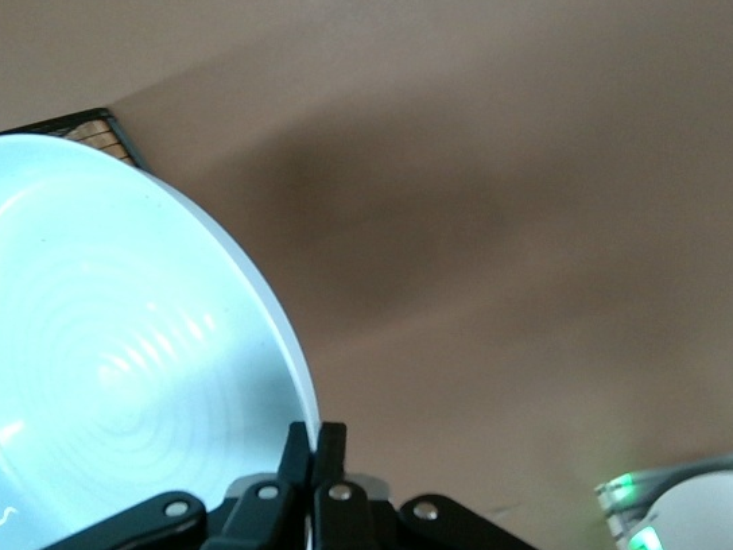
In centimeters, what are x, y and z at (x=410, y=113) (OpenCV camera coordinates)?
(3.6, -13.3, 42.9)

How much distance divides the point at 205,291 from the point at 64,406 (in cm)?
7.9

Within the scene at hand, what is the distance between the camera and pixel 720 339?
492 mm

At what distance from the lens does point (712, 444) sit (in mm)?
548

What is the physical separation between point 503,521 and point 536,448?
0.402 feet

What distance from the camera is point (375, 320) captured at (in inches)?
20.57

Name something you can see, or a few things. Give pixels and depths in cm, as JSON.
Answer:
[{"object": "pale blue plate", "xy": [97, 345], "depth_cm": 17.6}]

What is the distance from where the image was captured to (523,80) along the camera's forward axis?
40.8 centimetres

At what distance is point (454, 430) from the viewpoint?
57.6cm

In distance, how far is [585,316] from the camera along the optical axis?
0.49 m

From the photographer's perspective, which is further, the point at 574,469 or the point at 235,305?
the point at 574,469

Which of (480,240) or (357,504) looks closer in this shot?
(357,504)

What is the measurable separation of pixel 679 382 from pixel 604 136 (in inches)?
10.41

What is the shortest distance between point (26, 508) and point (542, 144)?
0.41m

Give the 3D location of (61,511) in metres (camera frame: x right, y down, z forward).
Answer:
(-0.116, 0.090, 0.195)

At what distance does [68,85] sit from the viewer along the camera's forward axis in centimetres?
44.7

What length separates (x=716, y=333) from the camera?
49.0cm

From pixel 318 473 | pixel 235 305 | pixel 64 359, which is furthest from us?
pixel 64 359
